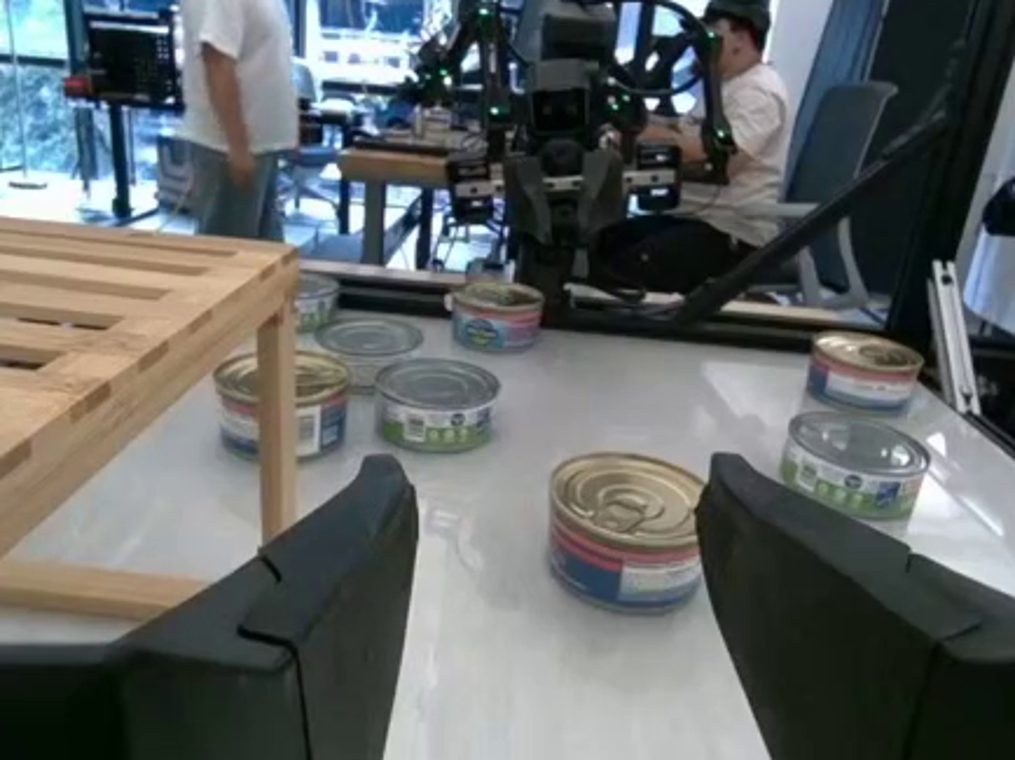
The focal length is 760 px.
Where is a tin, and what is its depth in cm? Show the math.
Position in the image: (438, 394)
Edges: (377, 404), (492, 404)
Size in pixels = 492 - 377 = 115 px
Real size ≈ 6.7 cm
Distance from the camera = focal length * real size / size in pixels = 760 * 6.7 / 115 = 44.3 cm
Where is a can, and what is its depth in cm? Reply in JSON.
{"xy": [625, 553], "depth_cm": 32.5}
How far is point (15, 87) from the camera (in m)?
3.32
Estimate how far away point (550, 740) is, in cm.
25.0
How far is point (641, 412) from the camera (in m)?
0.48
